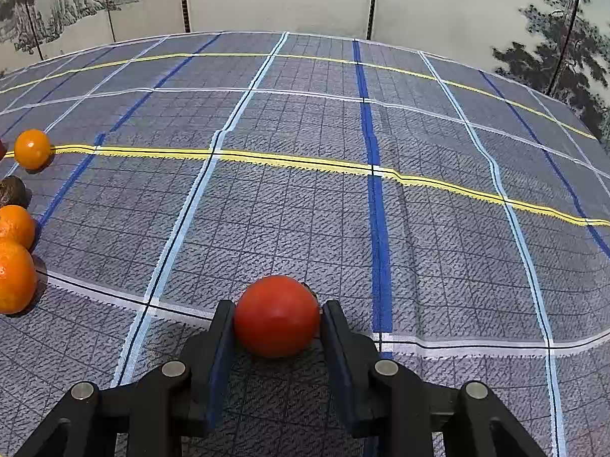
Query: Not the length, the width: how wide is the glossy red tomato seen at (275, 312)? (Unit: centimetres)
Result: about 3.0 cm
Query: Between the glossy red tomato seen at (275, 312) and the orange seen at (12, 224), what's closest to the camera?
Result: the glossy red tomato
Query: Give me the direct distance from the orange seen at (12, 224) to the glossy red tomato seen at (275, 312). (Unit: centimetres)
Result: about 16.1 cm
